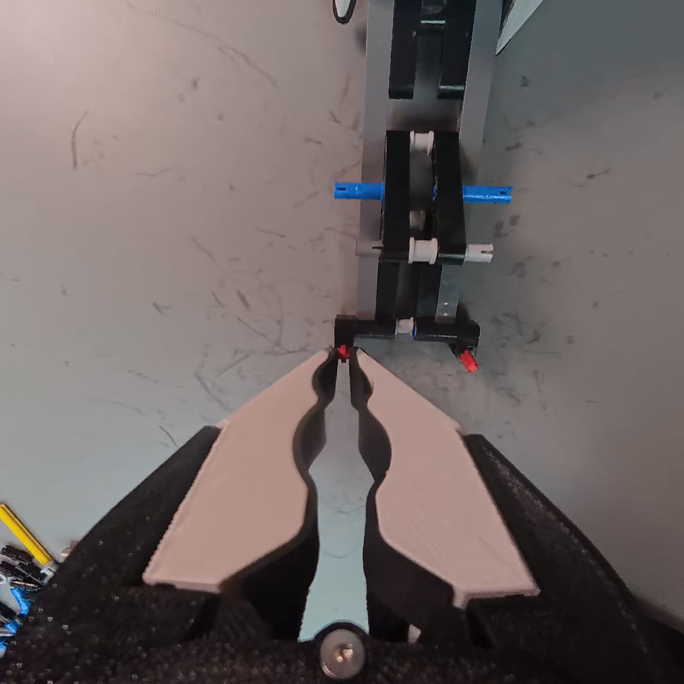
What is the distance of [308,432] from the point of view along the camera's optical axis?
0.098 metres

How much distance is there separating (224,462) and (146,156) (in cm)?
13.8

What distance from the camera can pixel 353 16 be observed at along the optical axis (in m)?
0.156

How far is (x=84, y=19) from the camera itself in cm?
16.1

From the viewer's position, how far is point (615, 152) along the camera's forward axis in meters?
0.158

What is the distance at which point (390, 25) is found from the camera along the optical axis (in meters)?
0.137

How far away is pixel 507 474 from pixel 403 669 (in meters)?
0.047

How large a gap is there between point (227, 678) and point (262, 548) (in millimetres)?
21

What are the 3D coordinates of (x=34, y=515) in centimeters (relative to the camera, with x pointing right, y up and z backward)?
(-16.5, -9.5, -20.3)

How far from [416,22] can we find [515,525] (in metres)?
0.146

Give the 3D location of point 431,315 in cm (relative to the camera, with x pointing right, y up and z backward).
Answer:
(3.5, 0.8, -16.0)

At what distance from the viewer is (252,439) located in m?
0.091

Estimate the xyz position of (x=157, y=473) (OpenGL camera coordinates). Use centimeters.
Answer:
(-3.9, -2.8, -8.1)

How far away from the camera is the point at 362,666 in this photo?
4.5 cm

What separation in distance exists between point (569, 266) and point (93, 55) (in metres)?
0.196

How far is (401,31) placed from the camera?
13.9cm

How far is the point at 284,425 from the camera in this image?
9.6 cm

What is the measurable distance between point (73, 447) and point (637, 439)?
0.876 ft
